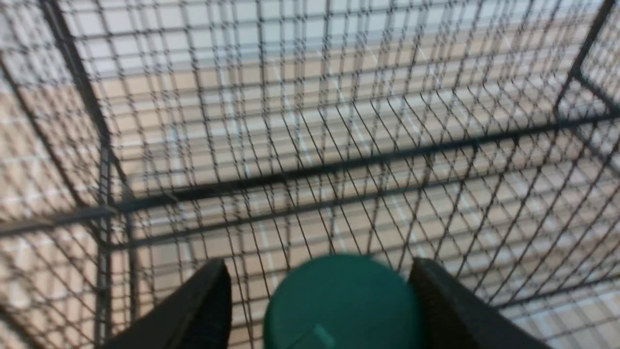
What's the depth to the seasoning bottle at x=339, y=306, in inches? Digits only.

4

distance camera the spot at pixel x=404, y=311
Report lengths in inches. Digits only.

4

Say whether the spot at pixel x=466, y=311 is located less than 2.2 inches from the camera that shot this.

No

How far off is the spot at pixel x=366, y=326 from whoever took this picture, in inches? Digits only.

4

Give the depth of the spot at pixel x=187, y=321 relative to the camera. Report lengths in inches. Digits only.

3

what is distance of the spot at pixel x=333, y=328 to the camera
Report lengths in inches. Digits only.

4

